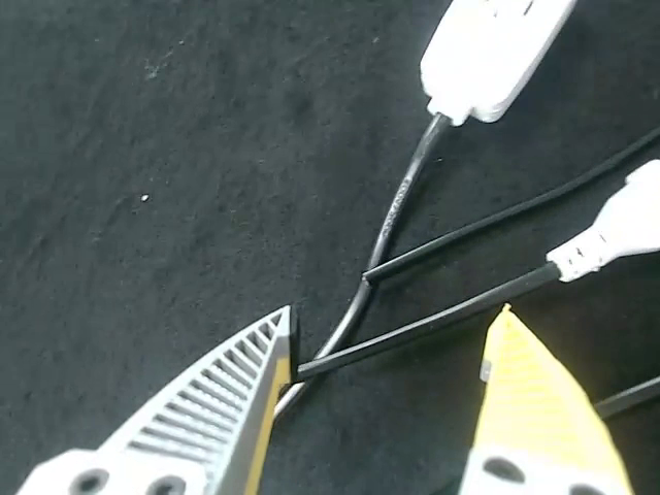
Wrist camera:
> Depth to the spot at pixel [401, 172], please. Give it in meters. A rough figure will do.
0.16
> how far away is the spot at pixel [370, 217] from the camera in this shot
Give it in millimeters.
157
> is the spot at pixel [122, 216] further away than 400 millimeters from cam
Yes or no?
no
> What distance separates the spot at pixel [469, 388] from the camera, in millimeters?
144
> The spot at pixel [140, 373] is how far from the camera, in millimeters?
170
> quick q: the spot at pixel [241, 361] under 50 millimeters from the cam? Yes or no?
no
